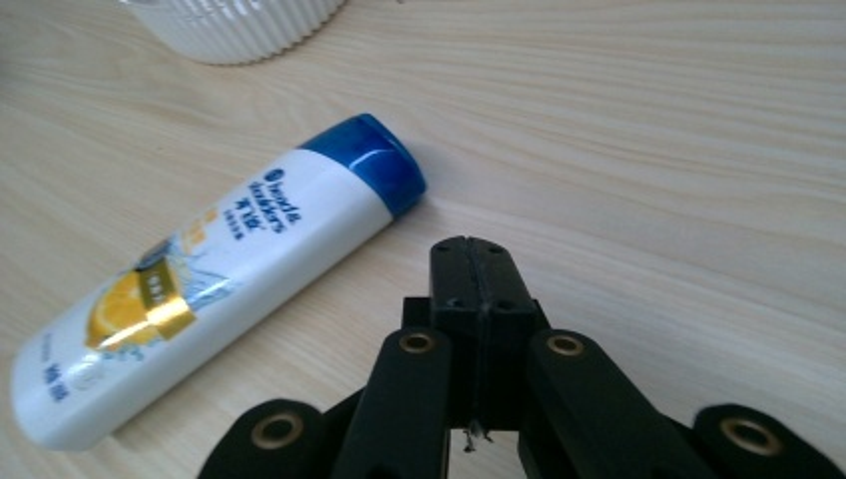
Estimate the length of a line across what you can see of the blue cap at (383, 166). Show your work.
True span ≈ 4.5 cm
Opposite edges: (331, 128), (419, 193)
Span in the image = √((419 - 331)² + (193 - 128)²) = 109 px
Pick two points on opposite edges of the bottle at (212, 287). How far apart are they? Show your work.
True span ≈ 4.8 cm
Opposite edges: (172, 234), (244, 330)
Span in the image = √((244 - 172)² + (330 - 234)²) = 120 px
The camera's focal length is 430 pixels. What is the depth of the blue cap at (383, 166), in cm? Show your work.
Distance from the camera = focal length · true span / span in the image = 430 · 4.5 / 109 = 17.8 cm
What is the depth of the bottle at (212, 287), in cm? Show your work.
Distance from the camera = focal length · true span / span in the image = 430 · 4.8 / 120 = 17.2 cm
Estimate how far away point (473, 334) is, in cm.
7.7
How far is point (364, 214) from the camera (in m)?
0.167
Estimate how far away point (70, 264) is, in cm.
22.8
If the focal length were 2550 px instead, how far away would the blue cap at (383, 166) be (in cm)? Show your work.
Distance from the camera = focal length · true span / span in the image = 2550 · 4.5 / 109 = 105.3 cm
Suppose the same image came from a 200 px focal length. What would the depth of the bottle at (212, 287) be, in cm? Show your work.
Distance from the camera = focal length · true span / span in the image = 200 · 4.8 / 120 = 8.0 cm
